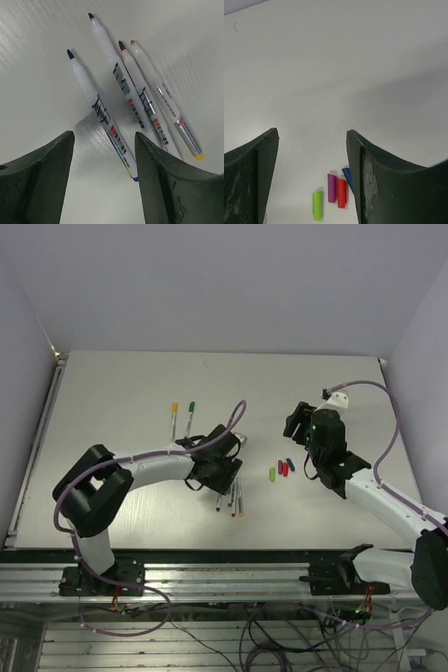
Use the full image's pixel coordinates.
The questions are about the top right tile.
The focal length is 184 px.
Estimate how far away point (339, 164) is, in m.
0.30
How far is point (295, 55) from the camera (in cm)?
39.1
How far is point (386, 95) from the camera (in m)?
0.31
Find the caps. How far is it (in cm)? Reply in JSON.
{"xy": [332, 191], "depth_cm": 27.9}
